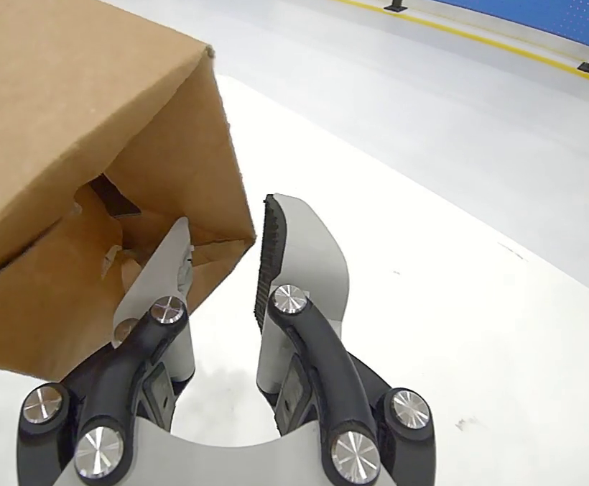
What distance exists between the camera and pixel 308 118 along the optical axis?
68.72 inches

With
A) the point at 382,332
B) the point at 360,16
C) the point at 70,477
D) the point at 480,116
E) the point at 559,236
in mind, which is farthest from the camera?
the point at 360,16

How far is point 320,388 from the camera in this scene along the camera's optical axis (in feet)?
0.237

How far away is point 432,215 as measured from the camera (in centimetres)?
47.6

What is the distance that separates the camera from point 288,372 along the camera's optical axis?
0.091 meters

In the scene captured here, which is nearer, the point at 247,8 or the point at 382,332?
the point at 382,332

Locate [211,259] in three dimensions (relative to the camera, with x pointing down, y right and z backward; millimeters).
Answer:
(9, -36, -140)

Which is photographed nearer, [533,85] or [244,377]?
[244,377]

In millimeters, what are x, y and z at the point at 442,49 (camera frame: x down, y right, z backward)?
(-1221, 941, -2248)

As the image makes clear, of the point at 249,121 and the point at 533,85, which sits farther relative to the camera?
the point at 533,85

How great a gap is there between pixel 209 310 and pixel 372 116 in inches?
63.98

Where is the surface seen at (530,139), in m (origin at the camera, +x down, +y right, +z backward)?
(-0.470, 1.083, -1.686)

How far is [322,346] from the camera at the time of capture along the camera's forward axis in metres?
0.079

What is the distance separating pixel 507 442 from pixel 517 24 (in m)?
2.807

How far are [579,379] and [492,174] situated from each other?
4.447ft

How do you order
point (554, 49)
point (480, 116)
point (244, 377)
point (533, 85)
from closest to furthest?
point (244, 377) < point (480, 116) < point (533, 85) < point (554, 49)

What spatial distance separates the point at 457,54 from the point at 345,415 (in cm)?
265.4

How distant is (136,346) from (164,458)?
25 millimetres

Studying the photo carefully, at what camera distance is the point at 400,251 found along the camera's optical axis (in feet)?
1.439

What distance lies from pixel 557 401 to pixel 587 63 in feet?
8.779

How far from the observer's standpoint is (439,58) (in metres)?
2.167

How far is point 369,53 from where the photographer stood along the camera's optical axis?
220.4cm

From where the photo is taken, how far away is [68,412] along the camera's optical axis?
2.62 inches
